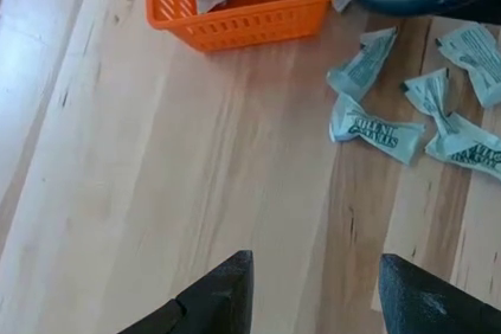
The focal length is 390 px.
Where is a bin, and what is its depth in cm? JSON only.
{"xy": [238, 15], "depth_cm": 22.2}
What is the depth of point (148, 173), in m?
0.272
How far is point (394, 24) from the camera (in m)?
0.264
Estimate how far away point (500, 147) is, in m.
0.238
